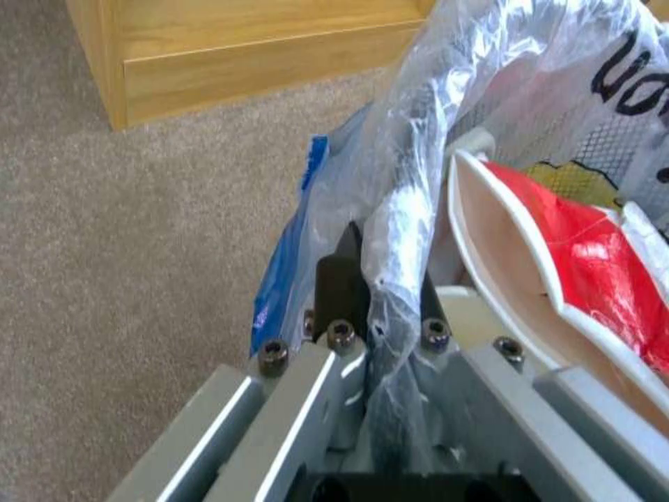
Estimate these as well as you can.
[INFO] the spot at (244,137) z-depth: 517 millimetres
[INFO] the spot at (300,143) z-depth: 563 millimetres
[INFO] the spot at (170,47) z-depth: 399 millimetres
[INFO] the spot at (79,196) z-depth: 393 millimetres
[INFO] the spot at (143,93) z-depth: 415 millimetres
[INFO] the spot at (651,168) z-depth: 168 millimetres
